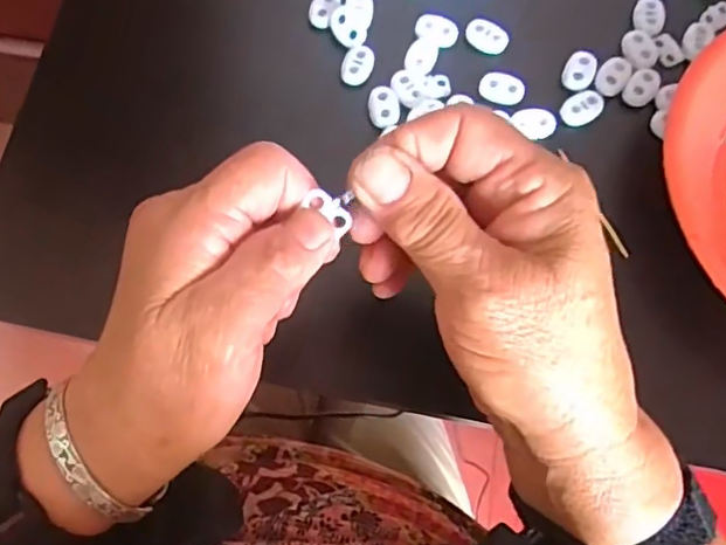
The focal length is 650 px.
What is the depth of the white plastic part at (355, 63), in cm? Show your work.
Endpoints: (357, 45), (357, 86)
Physical span ≈ 2.1 cm
Span in pixels = 86 - 45 = 41 px
Depth = focal length × physical span / span in pixels = 650 × 2.1 / 41 = 33.3 cm
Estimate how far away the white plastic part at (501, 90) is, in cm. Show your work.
Endpoints: (478, 88), (525, 88)
Physical span ≈ 2.4 cm
Span in pixels = 525 - 478 = 47 px
Depth = focal length × physical span / span in pixels = 650 × 2.4 / 47 = 33.2 cm
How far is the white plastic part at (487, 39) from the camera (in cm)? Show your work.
Endpoints: (467, 24), (505, 48)
Physical span ≈ 2.4 cm
Span in pixels = √((505 - 467)² + (48 - 24)²) = 45 px
Depth = focal length × physical span / span in pixels = 650 × 2.4 / 45 = 34.7 cm
